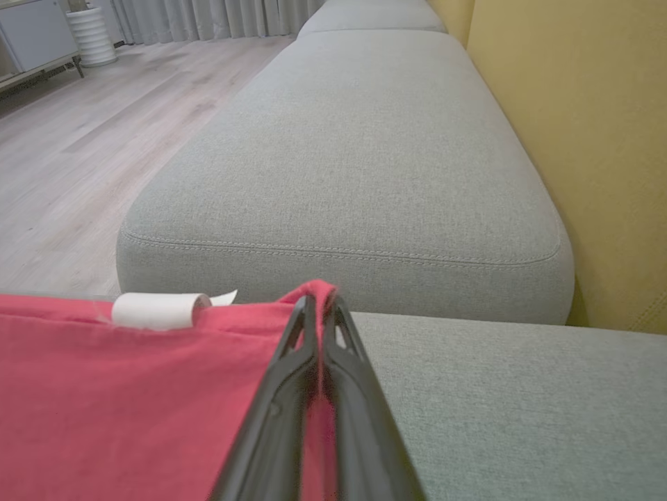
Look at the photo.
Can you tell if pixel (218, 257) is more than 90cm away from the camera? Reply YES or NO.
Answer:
NO
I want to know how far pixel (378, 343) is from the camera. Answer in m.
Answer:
about 0.241m
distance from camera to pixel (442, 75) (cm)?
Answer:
about 72.4cm
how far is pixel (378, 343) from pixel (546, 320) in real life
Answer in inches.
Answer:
about 9.1in
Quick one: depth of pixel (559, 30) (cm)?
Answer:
about 54.4cm
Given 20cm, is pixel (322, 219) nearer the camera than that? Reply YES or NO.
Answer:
NO
